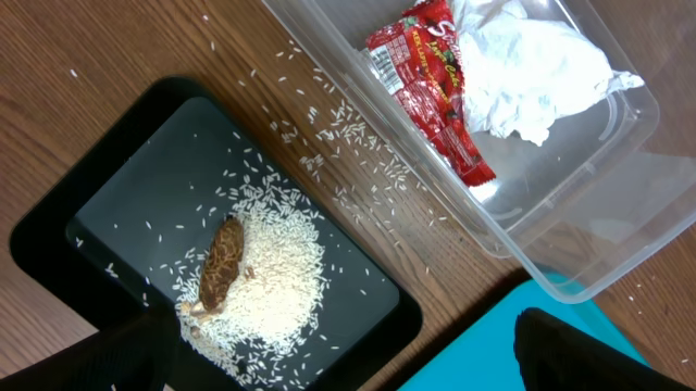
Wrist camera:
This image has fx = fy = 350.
Determine how far the end effector tips are from the red wrapper. Round it.
Answer:
Estimated at 21 centimetres.
What's the approach-axis offset to the black tray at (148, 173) from the fingertips? Round it.
Answer:
19 centimetres or so.
Tell me which way, left or right, the TCP should go for the black tray.
Answer:
Pretty sure it's left.
